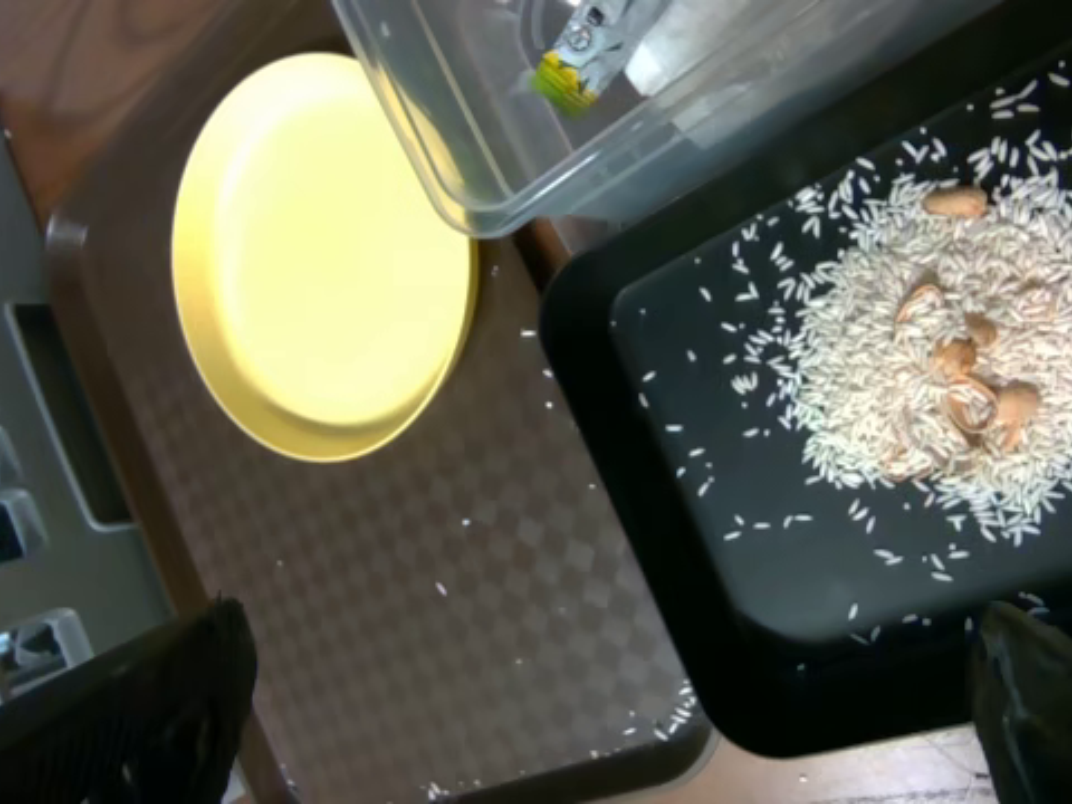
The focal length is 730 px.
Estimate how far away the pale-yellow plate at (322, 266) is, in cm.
35.6
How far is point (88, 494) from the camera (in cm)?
41.4
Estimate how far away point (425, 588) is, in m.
0.348
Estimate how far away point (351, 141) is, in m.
0.335
